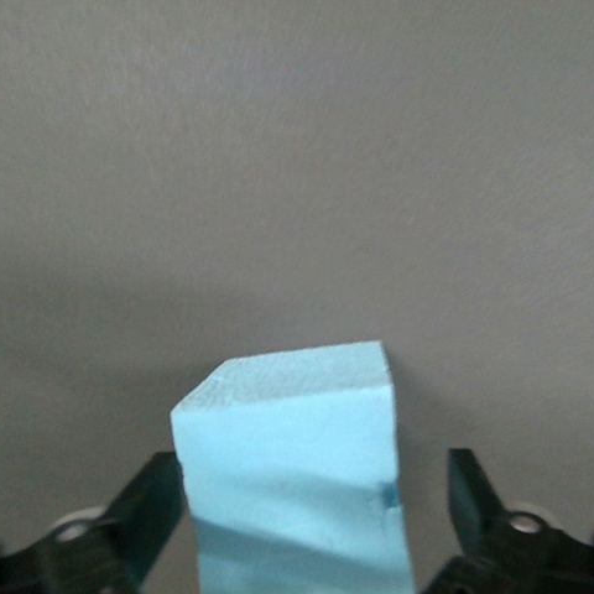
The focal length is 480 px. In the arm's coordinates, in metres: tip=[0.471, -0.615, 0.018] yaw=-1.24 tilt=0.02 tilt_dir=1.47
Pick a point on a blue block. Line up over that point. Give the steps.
Blue block: pixel (293, 470)
Where the gripper would land: (316, 483)
Gap right in the image ≈ -0.003 m
Gap up in the image ≈ 0.020 m
Image right, in the arm's axes = (cos(yaw), sin(yaw)) = (cos(-1.24), sin(-1.24)) = (0.325, -0.946)
Image up, in the arm's axes = (-sin(yaw), cos(yaw)) = (0.946, 0.325)
Move = gap right · image right + gap up · image up = -0.003 · (0.325, -0.946) + 0.020 · (0.946, 0.325) = (0.018, 0.009) m
New position = tip + move = (0.471, -0.615) + (0.018, 0.009) = (0.489, -0.606) m
Length of the move = √(0.018² + 0.009²) = 0.02012 m
Already lined up (within 0.02 m)? 0.02012 ≥ 0.02, so no
